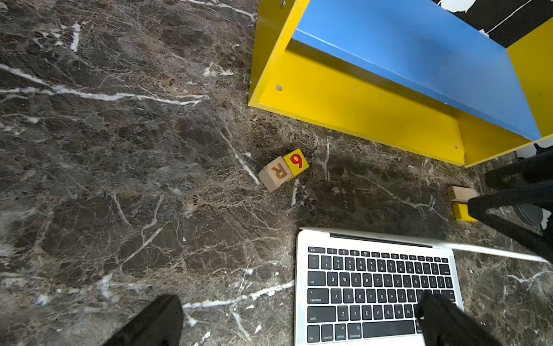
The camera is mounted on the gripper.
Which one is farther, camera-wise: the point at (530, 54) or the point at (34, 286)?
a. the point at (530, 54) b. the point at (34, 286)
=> a
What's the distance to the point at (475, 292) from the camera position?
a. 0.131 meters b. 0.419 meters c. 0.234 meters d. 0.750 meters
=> b
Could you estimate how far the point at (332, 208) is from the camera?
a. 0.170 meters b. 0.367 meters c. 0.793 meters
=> b
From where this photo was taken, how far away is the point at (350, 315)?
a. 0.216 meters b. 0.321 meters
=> b
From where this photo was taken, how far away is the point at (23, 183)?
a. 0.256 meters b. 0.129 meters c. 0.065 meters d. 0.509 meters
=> a
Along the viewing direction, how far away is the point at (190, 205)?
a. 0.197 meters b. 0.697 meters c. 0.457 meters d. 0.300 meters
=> d
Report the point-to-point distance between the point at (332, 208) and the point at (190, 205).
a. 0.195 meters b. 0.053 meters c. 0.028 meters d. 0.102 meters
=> a
